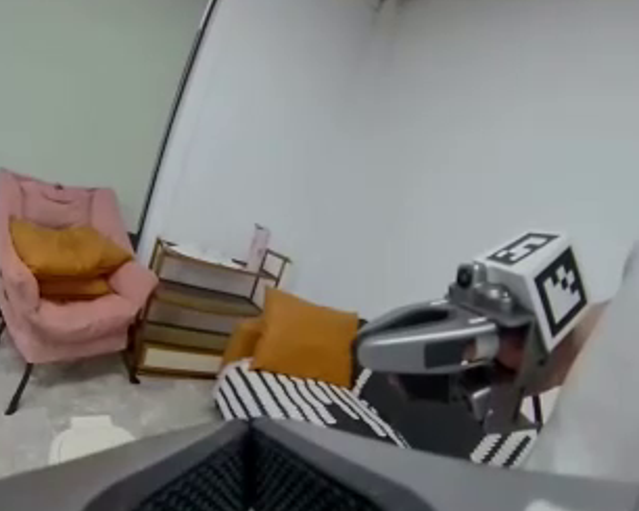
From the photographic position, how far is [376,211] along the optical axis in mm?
1841

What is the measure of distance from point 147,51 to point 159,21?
206 mm

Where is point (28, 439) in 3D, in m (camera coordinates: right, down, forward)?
(-1.013, 0.686, 0.717)

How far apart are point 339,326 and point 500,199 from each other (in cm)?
92.1

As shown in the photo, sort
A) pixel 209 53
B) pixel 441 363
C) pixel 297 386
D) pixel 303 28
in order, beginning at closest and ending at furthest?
pixel 441 363 < pixel 297 386 < pixel 209 53 < pixel 303 28

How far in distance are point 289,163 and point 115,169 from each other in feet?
3.422

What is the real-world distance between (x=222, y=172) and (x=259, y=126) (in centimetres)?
35.7

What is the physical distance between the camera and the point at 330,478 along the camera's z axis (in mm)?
69

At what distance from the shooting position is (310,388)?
1.297 meters

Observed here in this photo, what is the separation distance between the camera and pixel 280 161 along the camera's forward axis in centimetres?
187.1

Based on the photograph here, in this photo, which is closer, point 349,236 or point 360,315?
point 360,315

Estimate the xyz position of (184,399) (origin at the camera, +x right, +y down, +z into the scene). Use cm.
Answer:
(-65.8, 74.6, 140.7)

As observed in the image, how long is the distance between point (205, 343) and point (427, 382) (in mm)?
1719

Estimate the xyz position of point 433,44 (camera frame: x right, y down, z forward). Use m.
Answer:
(0.745, -1.263, 1.761)

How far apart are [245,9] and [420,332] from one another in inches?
80.85

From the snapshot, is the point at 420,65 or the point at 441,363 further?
the point at 420,65

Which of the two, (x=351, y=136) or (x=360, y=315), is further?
(x=351, y=136)

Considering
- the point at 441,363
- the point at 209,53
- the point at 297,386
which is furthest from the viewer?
the point at 209,53

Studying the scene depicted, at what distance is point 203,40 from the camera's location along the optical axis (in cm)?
153.9

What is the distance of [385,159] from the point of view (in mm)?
1879

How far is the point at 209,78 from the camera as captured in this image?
5.079ft

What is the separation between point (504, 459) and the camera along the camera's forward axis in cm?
95.5

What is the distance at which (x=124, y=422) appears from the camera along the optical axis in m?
1.060
